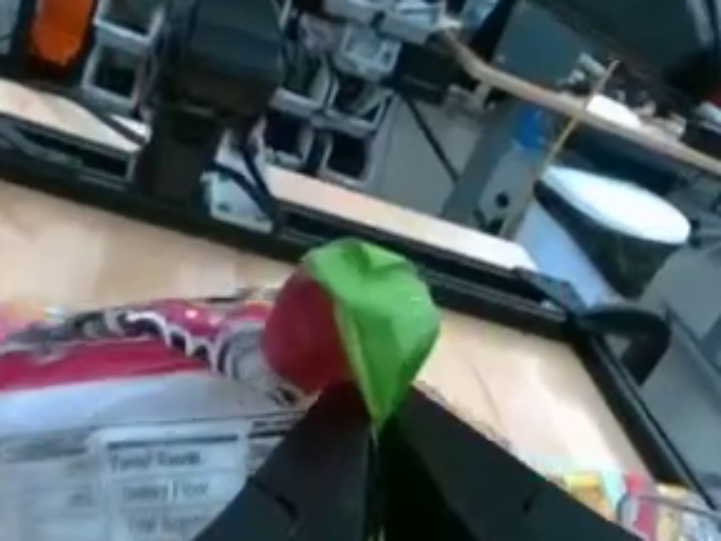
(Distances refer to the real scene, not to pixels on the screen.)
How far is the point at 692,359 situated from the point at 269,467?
3.181m

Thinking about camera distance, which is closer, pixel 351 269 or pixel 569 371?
pixel 351 269

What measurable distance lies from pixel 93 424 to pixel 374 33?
197.1cm

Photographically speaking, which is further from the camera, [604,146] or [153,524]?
[604,146]

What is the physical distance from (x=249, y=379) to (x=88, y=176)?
0.479 meters

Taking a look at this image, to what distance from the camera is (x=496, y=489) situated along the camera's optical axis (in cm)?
7.4

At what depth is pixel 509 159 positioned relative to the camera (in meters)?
2.473

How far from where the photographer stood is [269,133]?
2.196m

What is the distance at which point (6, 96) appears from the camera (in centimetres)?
62.6

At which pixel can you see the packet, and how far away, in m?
(63, 477), 0.135 m

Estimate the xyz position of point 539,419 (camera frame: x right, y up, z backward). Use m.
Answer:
(0.122, -0.103, -0.573)

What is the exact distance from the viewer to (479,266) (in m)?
0.712

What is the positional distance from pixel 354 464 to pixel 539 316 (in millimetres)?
622

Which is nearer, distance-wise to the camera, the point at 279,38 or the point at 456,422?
the point at 456,422

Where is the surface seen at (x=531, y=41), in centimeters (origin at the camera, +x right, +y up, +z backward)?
(42.6, 57.9, -209.1)

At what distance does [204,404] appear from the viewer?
125 mm

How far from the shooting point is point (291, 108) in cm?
214.2

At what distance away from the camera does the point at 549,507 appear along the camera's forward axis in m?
0.071
